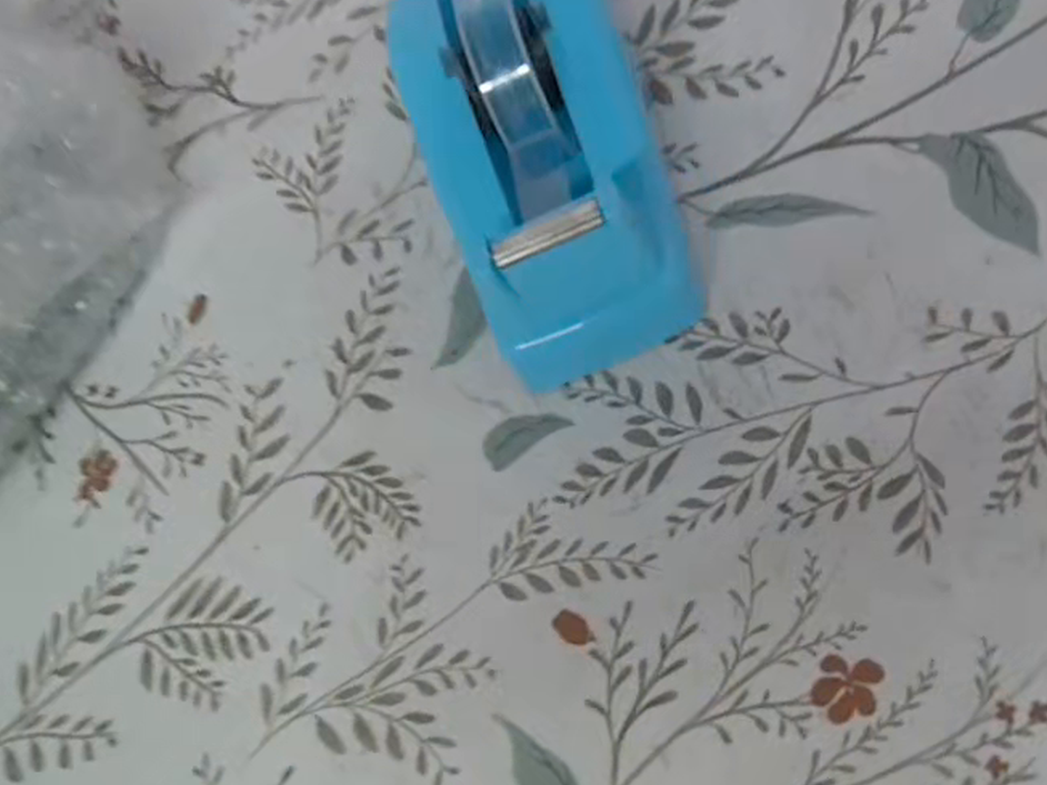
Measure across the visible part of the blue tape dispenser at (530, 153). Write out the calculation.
Physical span ≈ 5.3 cm
Edges: (433, 191), (644, 111)
Span in pixels = √((644 − 433)² + (191 − 111)²) = 226 px
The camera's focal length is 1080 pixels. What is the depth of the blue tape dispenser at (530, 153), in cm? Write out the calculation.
Depth = focal length × physical span ÷ span in pixels = 1080 × 5.3 ÷ 226 = 25.3 cm
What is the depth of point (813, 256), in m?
0.260
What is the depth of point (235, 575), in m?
0.277
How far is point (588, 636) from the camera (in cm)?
24.6
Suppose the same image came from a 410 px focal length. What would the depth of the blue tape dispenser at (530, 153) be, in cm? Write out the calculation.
Depth = focal length × physical span ÷ span in pixels = 410 × 5.3 ÷ 226 = 9.6 cm
